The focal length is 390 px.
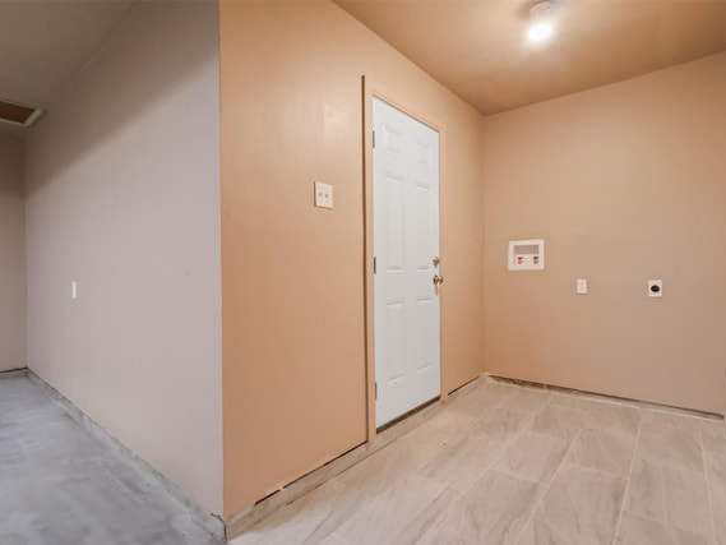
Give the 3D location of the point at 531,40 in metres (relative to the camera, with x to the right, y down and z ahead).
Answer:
(1.06, -1.46, 2.42)

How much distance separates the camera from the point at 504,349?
3.56 m

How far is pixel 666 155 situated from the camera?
9.22 ft

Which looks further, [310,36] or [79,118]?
[79,118]

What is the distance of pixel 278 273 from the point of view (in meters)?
1.78

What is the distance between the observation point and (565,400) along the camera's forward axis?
3.09 metres

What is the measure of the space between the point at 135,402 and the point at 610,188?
358 centimetres

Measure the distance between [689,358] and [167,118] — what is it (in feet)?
11.9

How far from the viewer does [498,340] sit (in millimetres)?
3595

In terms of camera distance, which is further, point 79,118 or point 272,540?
point 79,118

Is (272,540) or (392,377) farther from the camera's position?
(392,377)

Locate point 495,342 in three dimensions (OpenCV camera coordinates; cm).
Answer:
(124, 65, 361)

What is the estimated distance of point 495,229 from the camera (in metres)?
3.63

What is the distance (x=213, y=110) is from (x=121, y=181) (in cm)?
102

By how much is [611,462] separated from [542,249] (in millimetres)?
1787

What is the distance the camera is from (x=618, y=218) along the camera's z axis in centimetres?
300

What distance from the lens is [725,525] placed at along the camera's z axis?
5.15 ft

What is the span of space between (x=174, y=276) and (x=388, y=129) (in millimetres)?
1541

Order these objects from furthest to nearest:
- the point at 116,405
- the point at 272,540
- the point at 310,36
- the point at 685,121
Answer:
1. the point at 685,121
2. the point at 116,405
3. the point at 310,36
4. the point at 272,540

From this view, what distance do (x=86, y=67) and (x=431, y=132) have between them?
2448 millimetres

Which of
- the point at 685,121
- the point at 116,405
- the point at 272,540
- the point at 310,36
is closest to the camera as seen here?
the point at 272,540

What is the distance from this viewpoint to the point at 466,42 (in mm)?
2457

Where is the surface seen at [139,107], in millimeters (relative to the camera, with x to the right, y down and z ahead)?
(-1184, -873, 2069)
